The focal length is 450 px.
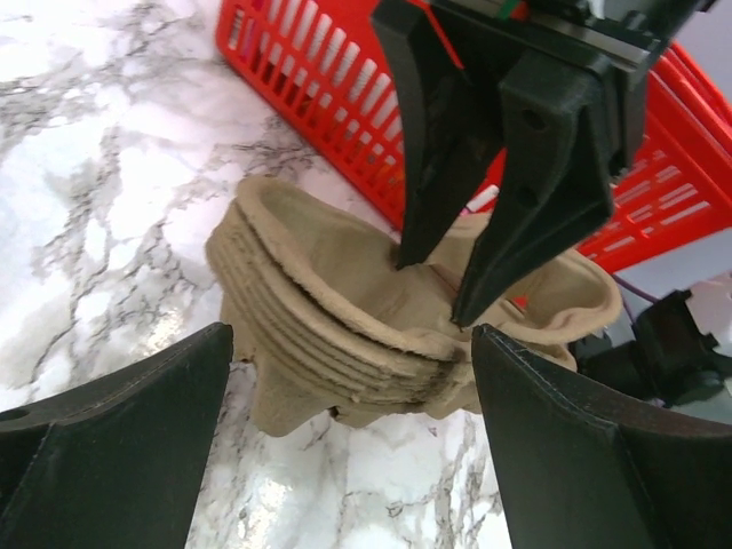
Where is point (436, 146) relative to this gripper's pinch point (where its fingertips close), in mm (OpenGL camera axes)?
(33, 72, -30)

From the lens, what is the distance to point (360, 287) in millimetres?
214

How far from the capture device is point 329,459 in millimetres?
282

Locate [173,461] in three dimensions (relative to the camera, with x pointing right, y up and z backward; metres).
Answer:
(-0.047, -0.043, -0.106)

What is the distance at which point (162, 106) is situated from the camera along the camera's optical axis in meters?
0.35

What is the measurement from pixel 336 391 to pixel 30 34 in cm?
35.5

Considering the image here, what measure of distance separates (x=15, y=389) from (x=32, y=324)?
0.112ft

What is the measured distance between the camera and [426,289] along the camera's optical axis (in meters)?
0.21

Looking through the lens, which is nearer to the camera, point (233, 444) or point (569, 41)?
point (569, 41)

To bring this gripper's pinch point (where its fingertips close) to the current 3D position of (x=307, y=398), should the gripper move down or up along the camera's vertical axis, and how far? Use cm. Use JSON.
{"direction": "down", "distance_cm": 2.2}

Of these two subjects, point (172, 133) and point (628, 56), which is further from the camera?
point (172, 133)

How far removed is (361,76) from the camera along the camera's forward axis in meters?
0.36

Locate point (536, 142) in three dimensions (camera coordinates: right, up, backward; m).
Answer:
(0.047, 0.039, -0.126)

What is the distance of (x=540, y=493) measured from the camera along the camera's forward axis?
0.09 metres

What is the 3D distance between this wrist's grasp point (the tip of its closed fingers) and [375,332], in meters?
0.02

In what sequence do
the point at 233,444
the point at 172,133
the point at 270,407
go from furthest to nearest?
the point at 172,133 > the point at 233,444 > the point at 270,407

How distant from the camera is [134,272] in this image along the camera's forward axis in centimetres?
27.1

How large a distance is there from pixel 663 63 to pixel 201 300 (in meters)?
0.31

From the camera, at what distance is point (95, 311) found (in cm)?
24.7

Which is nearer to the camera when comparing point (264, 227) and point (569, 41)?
point (569, 41)

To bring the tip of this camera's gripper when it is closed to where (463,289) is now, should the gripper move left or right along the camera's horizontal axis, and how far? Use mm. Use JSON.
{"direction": "right", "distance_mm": 47}

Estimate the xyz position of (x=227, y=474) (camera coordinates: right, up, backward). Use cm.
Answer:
(-7.8, -10.6, -24.4)

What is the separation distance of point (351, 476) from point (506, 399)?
0.657ft

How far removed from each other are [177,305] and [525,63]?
23.7 cm

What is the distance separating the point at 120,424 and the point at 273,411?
78 millimetres

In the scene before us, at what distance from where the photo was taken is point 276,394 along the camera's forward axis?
0.15 meters

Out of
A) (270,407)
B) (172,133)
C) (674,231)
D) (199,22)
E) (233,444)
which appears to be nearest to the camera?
(270,407)
